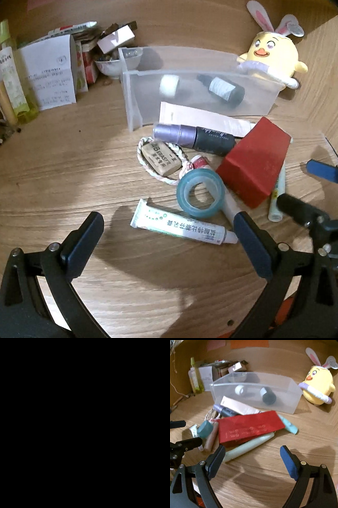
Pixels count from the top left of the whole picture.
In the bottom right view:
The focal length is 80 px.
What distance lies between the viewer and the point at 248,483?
3.86 inches

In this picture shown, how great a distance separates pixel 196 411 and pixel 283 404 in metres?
0.28

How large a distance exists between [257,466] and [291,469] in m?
0.06

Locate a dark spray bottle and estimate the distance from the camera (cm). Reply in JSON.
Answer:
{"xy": [267, 395], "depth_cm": 19.1}

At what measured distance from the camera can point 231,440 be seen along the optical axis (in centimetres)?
12.5

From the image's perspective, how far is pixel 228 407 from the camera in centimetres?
20.2

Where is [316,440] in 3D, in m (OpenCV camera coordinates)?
(0.156, 0.039, 0.151)

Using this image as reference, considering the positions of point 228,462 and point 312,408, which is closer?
point 228,462

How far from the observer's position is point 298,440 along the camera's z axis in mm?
153

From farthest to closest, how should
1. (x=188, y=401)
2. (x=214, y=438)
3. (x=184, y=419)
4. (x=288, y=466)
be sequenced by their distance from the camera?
(x=188, y=401) → (x=184, y=419) → (x=214, y=438) → (x=288, y=466)

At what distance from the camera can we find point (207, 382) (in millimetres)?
308

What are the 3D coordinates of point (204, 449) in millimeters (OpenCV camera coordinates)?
(-93, 47, 124)

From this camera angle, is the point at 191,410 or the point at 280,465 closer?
the point at 280,465

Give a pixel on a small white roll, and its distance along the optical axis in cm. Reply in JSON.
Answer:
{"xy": [239, 390], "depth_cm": 19.2}

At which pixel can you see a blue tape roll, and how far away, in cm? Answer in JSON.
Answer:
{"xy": [204, 429], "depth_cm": 13.6}

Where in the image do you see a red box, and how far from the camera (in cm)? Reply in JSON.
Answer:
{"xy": [250, 425], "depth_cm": 14.5}

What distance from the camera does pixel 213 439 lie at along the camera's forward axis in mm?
143

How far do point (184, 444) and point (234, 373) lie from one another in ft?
1.07

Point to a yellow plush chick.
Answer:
(318,388)

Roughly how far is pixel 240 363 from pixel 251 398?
0.24m

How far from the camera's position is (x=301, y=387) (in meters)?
0.25

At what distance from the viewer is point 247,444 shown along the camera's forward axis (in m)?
0.13

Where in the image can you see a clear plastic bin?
[286, 403]
